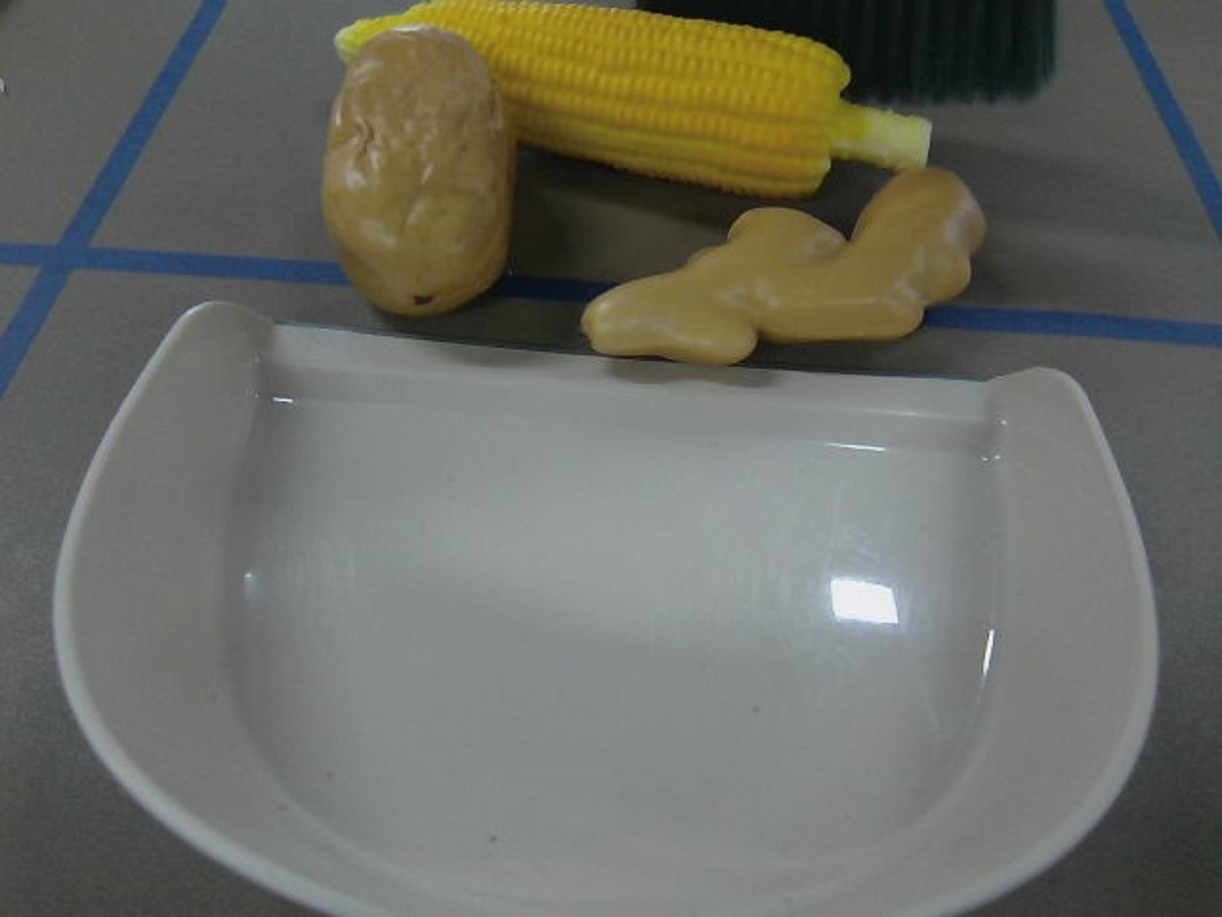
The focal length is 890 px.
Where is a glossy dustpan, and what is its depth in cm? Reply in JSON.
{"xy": [573, 629], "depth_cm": 21.9}
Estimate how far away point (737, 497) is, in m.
0.241
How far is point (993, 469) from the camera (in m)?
0.247
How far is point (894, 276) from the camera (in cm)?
24.9
